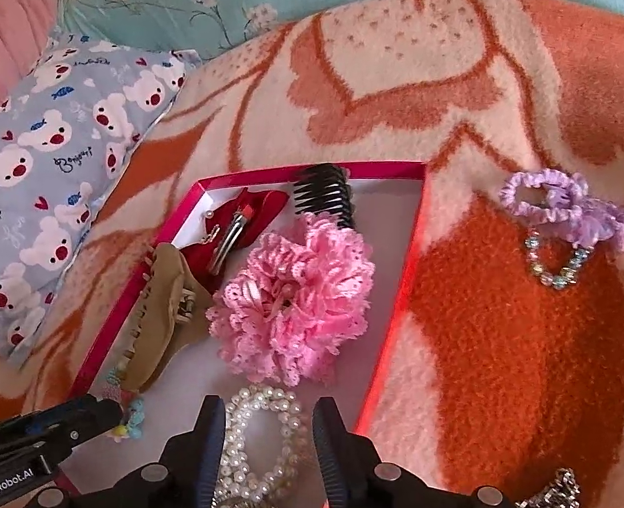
For this image, is pixel (426, 302) less than 34 cm away from the camera?
Yes
Am I right that pixel (12, 492) is closer to the camera than pixel (216, 131), or not?
Yes
Find the distance between pixel (24, 178) and the camera. Give it in cm.
33.1
Pixel (139, 359) closer than pixel (485, 451)?
No
How far away does pixel (379, 73) sit from the point where this was shot? Give it in cm.
33.9
how far is it pixel (426, 302) to pixel (12, 492)
Give it in cm.
23.6
